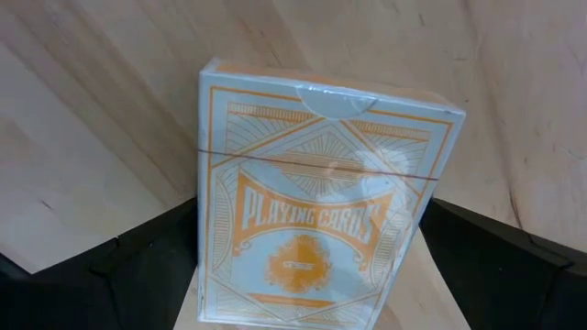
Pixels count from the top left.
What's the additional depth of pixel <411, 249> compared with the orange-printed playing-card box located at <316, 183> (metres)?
0.033 m.

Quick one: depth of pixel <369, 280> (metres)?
0.092 m.

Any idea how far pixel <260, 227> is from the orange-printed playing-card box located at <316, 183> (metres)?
0.020 m.

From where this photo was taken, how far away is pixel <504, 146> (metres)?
0.092 m.

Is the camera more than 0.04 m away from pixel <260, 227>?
Yes.

